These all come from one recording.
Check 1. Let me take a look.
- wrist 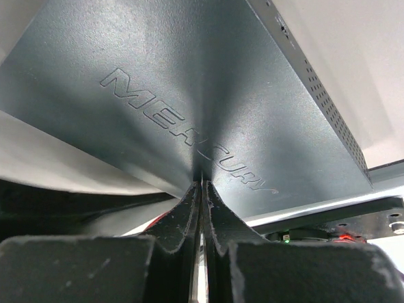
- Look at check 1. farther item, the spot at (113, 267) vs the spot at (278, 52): spot at (278, 52)
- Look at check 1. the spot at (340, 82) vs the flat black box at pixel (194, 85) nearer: flat black box at pixel (194, 85)
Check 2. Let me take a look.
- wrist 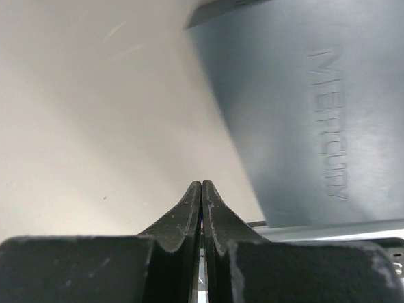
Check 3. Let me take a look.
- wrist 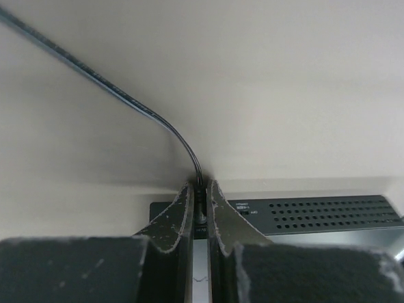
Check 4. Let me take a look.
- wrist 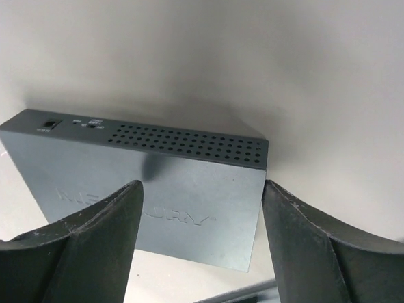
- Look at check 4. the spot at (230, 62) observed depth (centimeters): 13
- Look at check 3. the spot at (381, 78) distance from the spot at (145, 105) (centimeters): 11
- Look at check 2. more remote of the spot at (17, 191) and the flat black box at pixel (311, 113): spot at (17, 191)
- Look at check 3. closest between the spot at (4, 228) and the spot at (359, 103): spot at (359, 103)
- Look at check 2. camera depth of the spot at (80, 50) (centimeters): 14
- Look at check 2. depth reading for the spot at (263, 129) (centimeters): 14
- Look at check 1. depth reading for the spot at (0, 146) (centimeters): 18
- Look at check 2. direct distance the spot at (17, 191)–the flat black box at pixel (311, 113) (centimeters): 28
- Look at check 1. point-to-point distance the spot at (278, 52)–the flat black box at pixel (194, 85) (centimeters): 3
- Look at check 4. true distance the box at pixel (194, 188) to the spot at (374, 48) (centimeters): 10
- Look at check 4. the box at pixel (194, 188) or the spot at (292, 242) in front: spot at (292, 242)
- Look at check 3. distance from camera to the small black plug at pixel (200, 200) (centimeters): 11
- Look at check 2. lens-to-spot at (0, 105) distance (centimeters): 18
